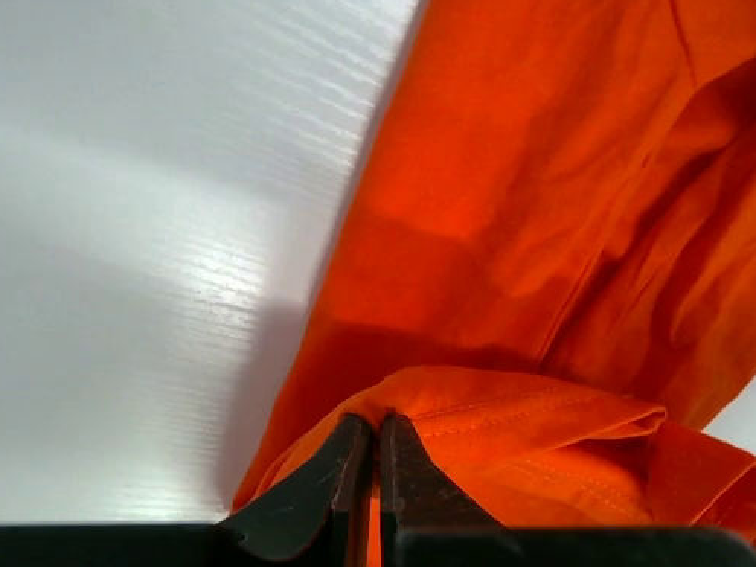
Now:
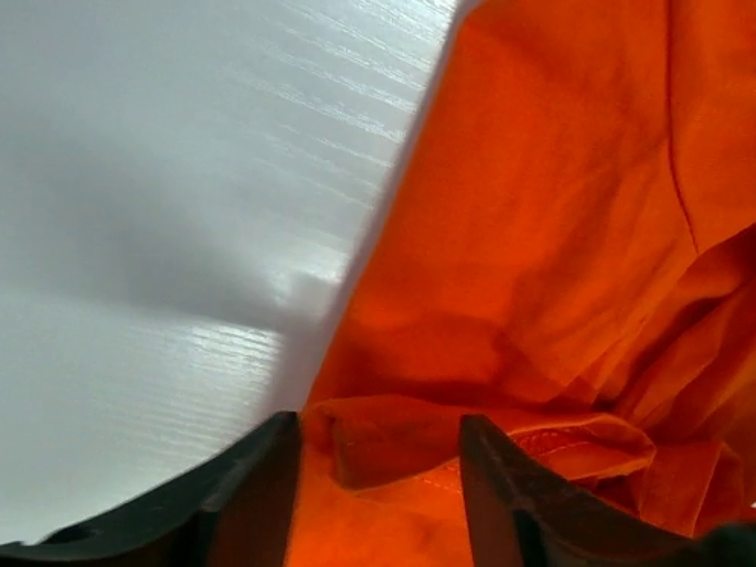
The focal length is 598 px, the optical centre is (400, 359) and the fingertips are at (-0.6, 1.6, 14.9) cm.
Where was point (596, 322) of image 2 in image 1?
[603, 160]
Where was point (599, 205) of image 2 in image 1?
[604, 39]
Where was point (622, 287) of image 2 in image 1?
[626, 122]
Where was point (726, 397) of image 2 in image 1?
[727, 258]
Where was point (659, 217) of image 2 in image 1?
[660, 47]
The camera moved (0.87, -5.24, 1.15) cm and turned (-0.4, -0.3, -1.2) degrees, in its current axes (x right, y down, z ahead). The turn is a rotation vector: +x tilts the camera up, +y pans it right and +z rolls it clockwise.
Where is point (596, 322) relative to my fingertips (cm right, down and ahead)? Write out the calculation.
In image 1: (603, 160)
Lens distortion: small
With the camera's turn undone = (603, 160) rotated by (0.4, 0.3, 1.2) degrees = (611, 159)
Disparity in y = 159 - 322 = -163 px
Pixels from centre = 159 - 359 = -200 px
Depth = (focal length * move down - pixels from centre * move ahead) / disparity = (598 * (-5.24) - (-200) * 1.15) / (-163) = (-3133.52 - (-230)) / (-163) = -2903.52 / (-163) = 17.8 cm
Right of the camera = (x - centre x) * depth / focal length = (596 - 400) * 17.8 / 598 = 5.8 cm
Down from the camera = (y - centre y) * depth / focal length = (322 - 359) * 17.8 / 598 = -1.1 cm
From the fingertips = (right, down, depth) - fingertips = (5.8, -1.1, 17.8) - (-0.6, 1.6, 14.9) = (6.4, -2.7, 2.9) cm
Between the fingers? no
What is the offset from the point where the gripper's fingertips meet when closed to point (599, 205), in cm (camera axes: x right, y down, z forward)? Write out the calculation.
In image 1: (604, 39)
Lens distortion: small
With the camera's turn undone = (604, 39) rotated by (0.4, 0.3, 1.2) degrees = (615, 37)
Disparity in y = 37 - 205 = -168 px
Pixels from centre = 37 - 359 = -322 px
Depth = (focal length * move down - pixels from centre * move ahead) / disparity = (598 * (-5.24) - (-322) * 1.15) / (-168) = (-3133.52 - (-370.3)) / (-168) = -2763.22 / (-168) = 16.4 cm
Right of the camera = (x - centre x) * depth / focal length = (599 - 400) * 16.4 / 598 = 5.5 cm
Down from the camera = (y - centre y) * depth / focal length = (205 - 359) * 16.4 / 598 = -4.2 cm
From the fingertips = (right, down, depth) - fingertips = (5.5, -4.2, 16.4) - (-0.6, 1.6, 14.9) = (6.1, -5.8, 1.5) cm
Between the fingers? no
